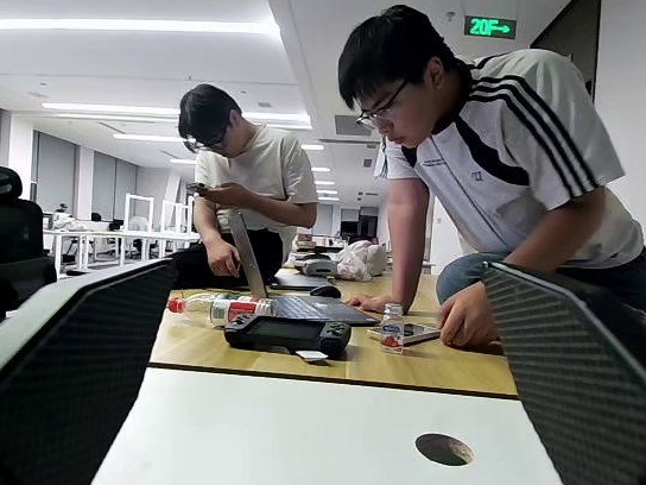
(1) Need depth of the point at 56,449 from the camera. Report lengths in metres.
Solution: ~0.058 m
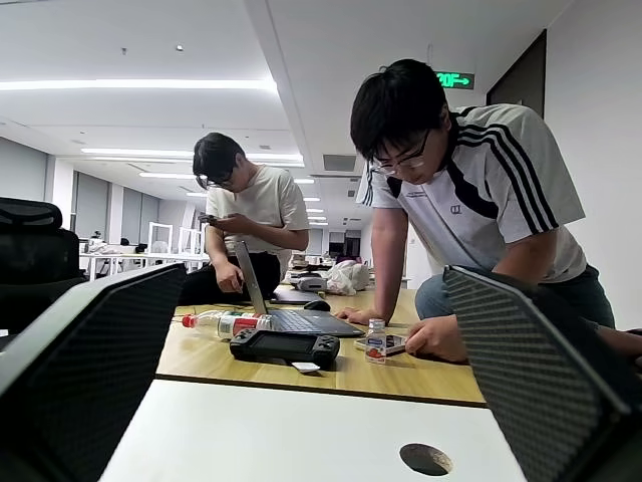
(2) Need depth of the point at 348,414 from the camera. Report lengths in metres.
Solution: ~0.383 m
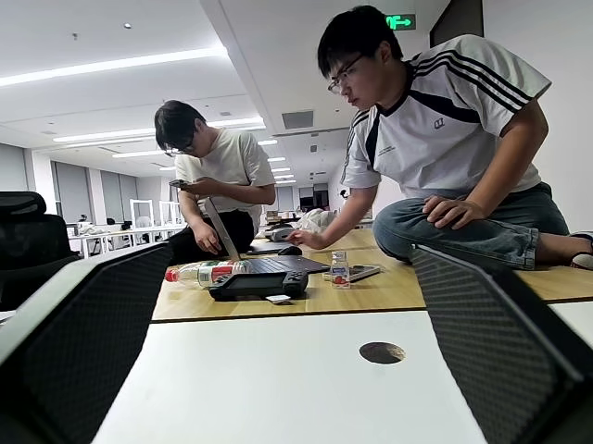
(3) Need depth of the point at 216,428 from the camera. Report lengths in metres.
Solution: ~0.233 m
